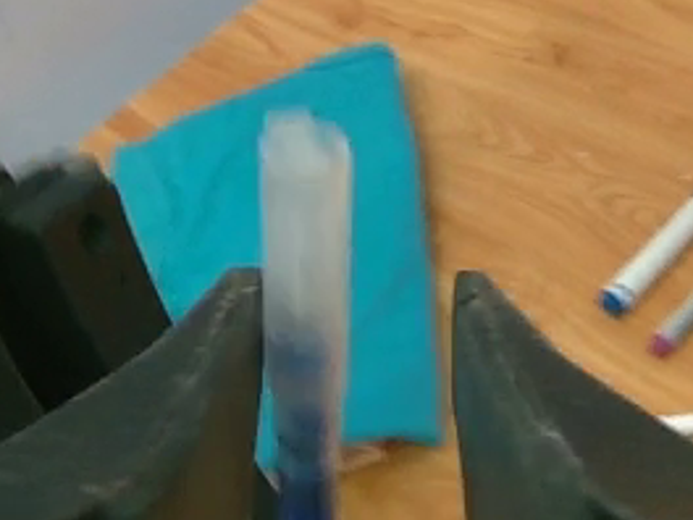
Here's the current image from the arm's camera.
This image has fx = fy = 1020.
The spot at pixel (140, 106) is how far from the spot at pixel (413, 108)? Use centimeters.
23.6 centimeters.

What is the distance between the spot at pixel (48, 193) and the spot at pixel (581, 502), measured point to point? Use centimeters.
14.0 centimeters.

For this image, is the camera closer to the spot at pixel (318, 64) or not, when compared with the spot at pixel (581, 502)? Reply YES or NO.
NO.

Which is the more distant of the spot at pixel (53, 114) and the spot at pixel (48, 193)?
The spot at pixel (53, 114).

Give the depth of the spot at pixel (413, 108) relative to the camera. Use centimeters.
68.9 centimeters.

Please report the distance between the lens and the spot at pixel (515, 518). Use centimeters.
9.8 centimeters.

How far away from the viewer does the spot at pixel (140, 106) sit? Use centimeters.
79.9 centimeters.

